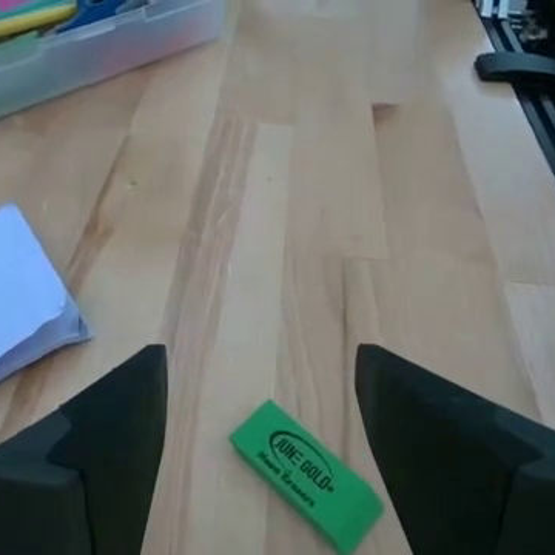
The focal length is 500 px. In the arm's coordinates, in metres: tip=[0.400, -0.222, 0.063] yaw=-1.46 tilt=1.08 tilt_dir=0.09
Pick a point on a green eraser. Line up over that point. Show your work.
Green eraser: pixel (335, 500)
Going straight down, the gripper lands at: (243, 479)
Error right in the picture: about 0.027 m
Error up in the picture: about -0.007 m
Picture right, in the arm's axes = (cos(yaw), sin(yaw)) = (cos(-1.46), sin(-1.46)) = (0.111, -0.994)
Picture up, in the arm's axes = (-sin(yaw), cos(yaw)) = (0.994, 0.111)
Move = error right * picture right + error up * picture up = 0.027 * (0.111, -0.994) + (-0.007) * (0.994, 0.111) = (-0.004, -0.028) m
Target = tip + move = (0.400, -0.222) + (-0.004, -0.028) = (0.396, -0.250) m
Length of the move = sqrt((-0.004)^2 + (-0.028)^2) = 0.028 m
Lined up before the move (within 0.02 m)? 0.028 >= 0.02, so no
